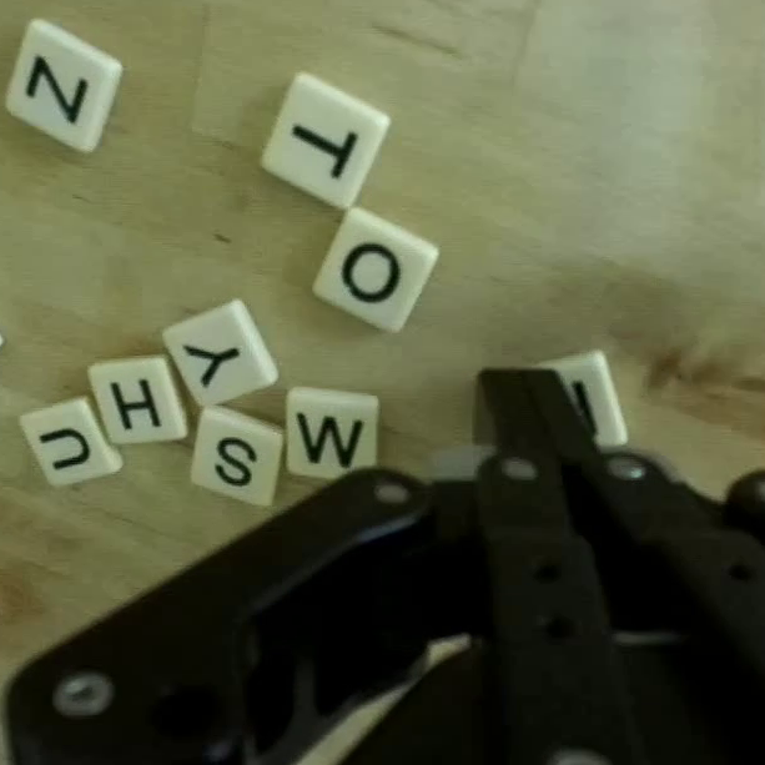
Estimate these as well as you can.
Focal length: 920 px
The breadth of the partly hidden tile at (238, 439) is about 2 cm.
Between the lettered tile at (327, 134) and the partly hidden tile at (238, 439), the nearer to the camera turns out to be the lettered tile.
The width of the lettered tile at (327, 134) is 2 cm.
